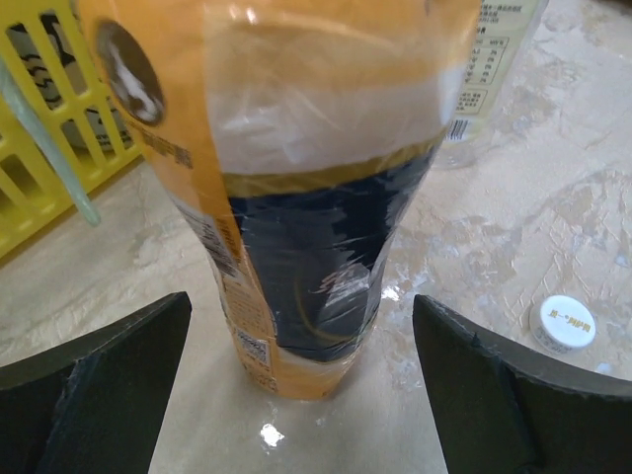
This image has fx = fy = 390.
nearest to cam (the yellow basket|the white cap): yellow basket
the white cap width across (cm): 3.2
